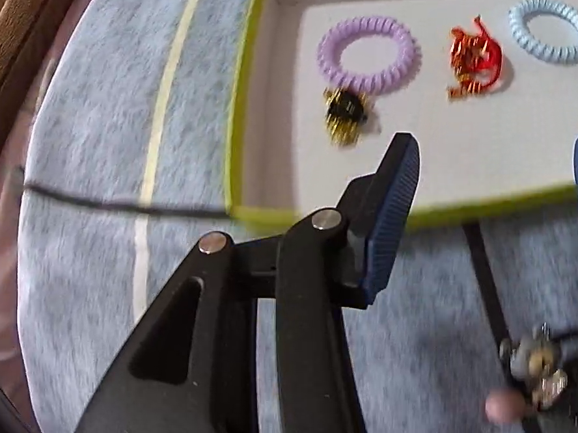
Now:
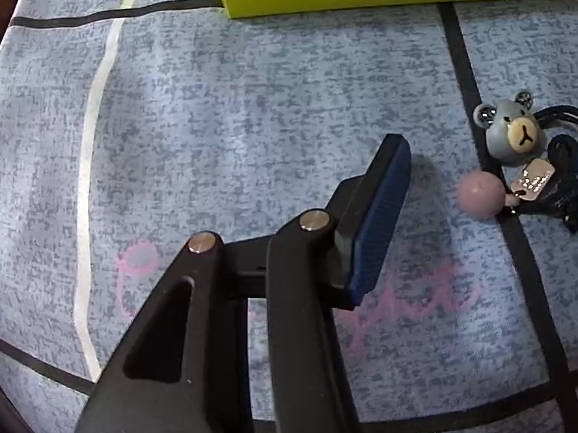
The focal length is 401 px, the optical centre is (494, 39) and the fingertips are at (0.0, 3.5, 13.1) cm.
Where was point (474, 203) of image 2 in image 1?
[500, 416]
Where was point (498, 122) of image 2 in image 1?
[521, 354]
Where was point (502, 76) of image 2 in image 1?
[525, 299]
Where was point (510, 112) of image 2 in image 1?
[531, 347]
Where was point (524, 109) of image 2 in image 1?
[544, 341]
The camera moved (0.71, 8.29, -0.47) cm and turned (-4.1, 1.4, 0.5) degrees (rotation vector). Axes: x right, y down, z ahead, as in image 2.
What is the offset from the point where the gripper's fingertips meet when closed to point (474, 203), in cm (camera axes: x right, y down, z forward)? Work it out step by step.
Match in image 1: (500, 416)
Lens distortion: too large to triangulate
Estimated depth ≈ 11.3 cm
Right of the camera ≈ -0.6 cm
Down from the camera ≈ 4.9 cm
Offset = (right, down, depth) − fingertips = (-0.6, 4.9, 11.3) − (0.0, 3.5, 13.1) = (-0.6, 1.4, -1.8) cm
Between the fingers? yes
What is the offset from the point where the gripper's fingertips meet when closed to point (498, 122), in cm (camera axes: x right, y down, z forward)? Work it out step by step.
Match in image 1: (521, 354)
Lens distortion: too large to triangulate
Estimated depth ≈ 12.9 cm
Right of the camera = (x − centre x) × depth ÷ focal length = (498 − 494) × 12.9 ÷ 401 = 0.1 cm
Down from the camera = (y − centre y) × depth ÷ focal length = (122 − 39) × 12.9 ÷ 401 = 2.7 cm
Offset = (right, down, depth) − fingertips = (0.1, 2.7, 12.9) − (0.0, 3.5, 13.1) = (0.1, -0.8, -0.2) cm
Between the fingers? yes
